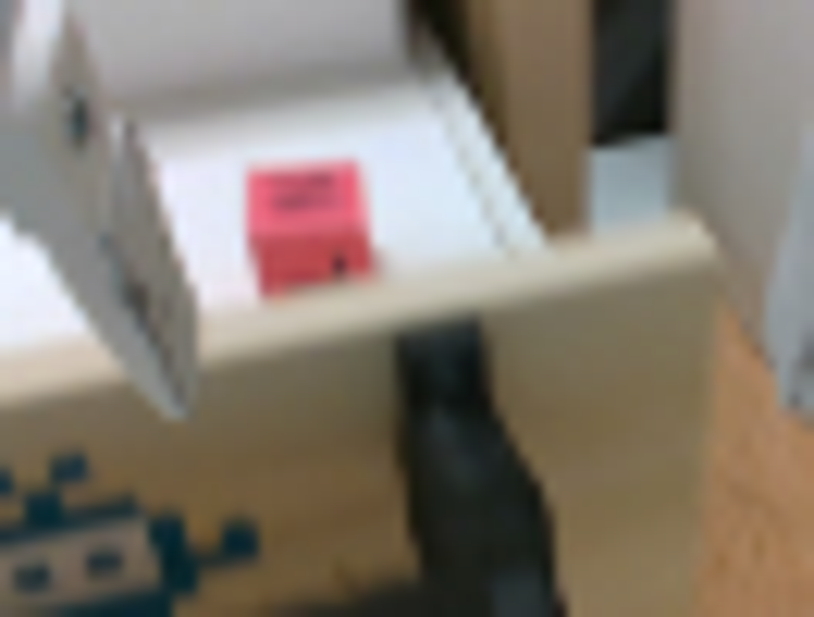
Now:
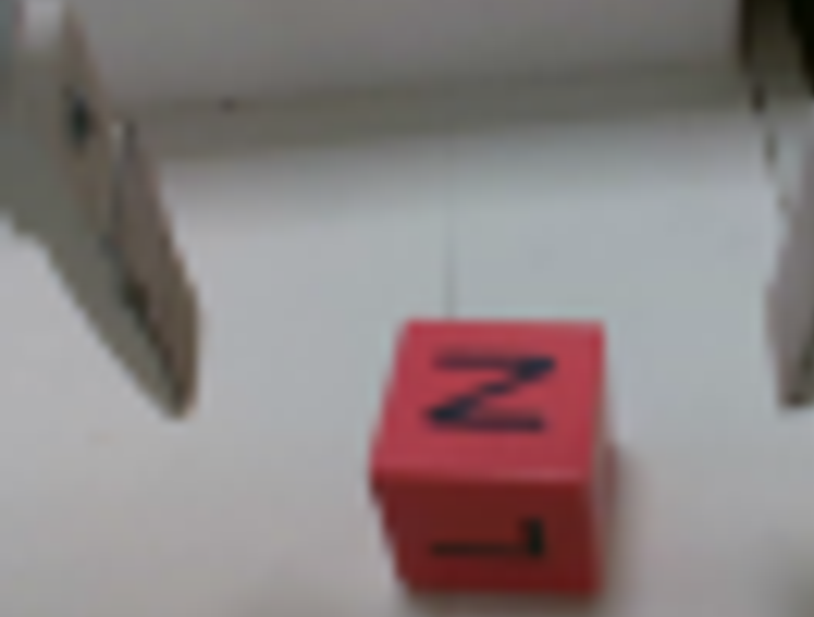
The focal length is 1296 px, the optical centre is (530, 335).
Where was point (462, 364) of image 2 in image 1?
[284, 183]
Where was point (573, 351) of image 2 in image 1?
[344, 171]
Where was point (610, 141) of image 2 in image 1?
[337, 105]
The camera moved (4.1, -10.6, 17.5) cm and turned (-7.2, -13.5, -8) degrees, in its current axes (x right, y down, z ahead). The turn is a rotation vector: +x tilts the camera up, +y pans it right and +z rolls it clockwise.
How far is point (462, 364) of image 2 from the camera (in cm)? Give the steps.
Same point in image 1: (284, 183)
Lens distortion: small
With the camera's turn undone = (284, 183) rotated by (7.2, 13.5, 8) degrees = (625, 6)
Shift in y = 6 - 364 = -358 px
Pixels from centre = 6 - 335 = -329 px
Depth = (focal length * move down - pixels from centre * move ahead) / shift = (1296 * (-10.6) - (-329) * 17.5) / (-358) = (-13737.6 - (-5757.5)) / (-358) = -7980.1 / (-358) = 22.3 cm
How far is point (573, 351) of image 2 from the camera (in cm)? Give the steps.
Same point in image 1: (344, 171)
Lens distortion: small
With the camera's turn undone = (344, 171) rotated by (7.2, 13.5, 8) degrees = (686, -1)
Shift in y = -1 - 351 = -352 px
Pixels from centre = -1 - 335 = -336 px
Depth = (focal length * move down - pixels from centre * move ahead) / shift = (1296 * (-10.6) - (-336) * 17.5) / (-352) = (-13737.6 - (-5880)) / (-352) = -7857.6 / (-352) = 22.3 cm
